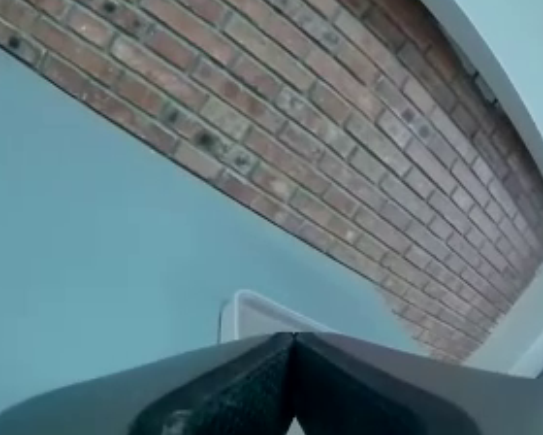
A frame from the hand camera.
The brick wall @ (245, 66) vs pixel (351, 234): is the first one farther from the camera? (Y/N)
N
